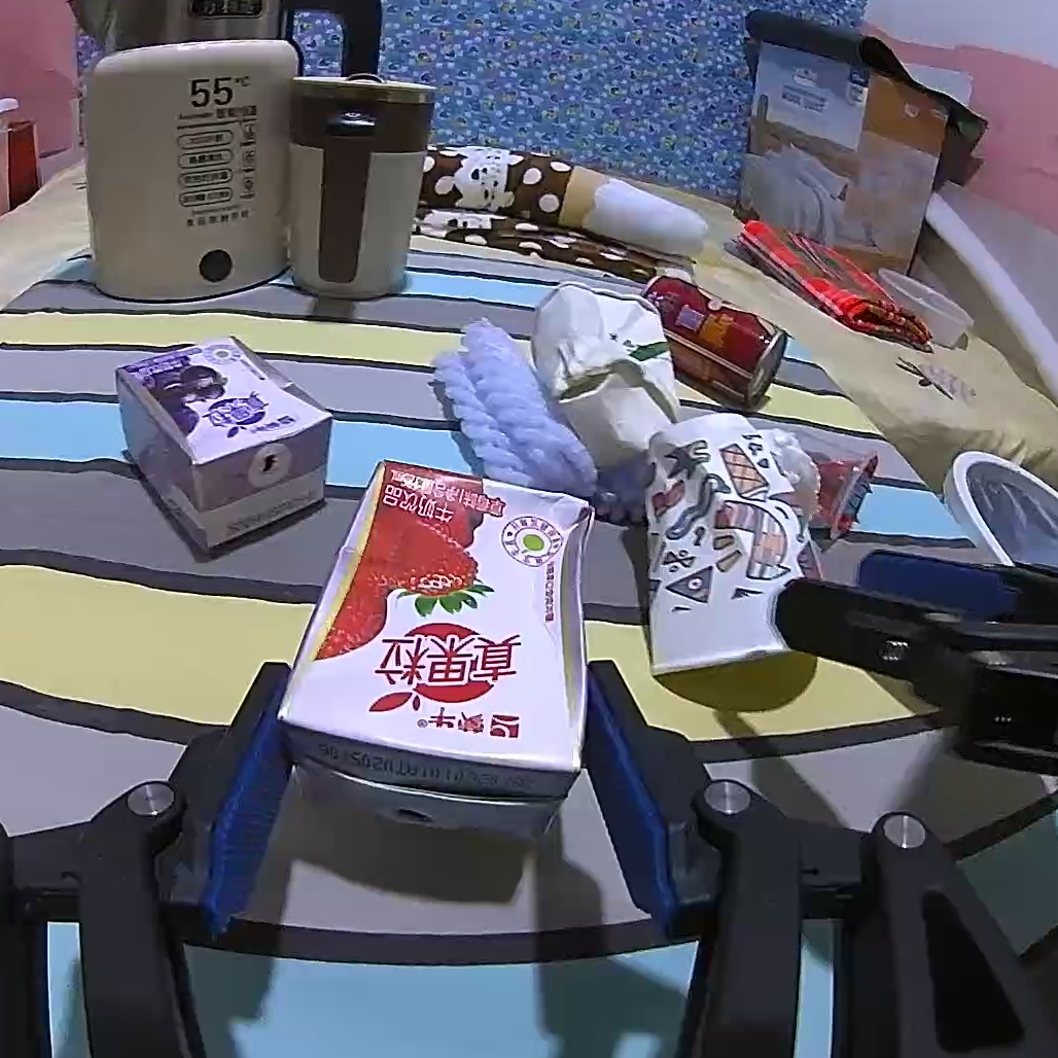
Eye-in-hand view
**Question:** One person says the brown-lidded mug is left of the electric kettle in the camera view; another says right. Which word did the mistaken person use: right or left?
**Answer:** left

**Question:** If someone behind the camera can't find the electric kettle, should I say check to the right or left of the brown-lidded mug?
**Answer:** left

